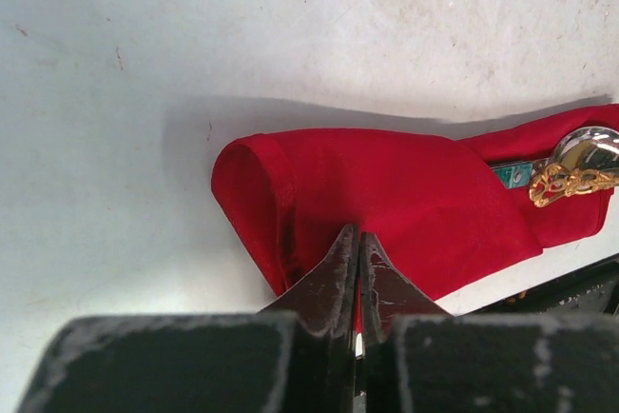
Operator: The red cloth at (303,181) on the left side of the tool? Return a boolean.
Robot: true
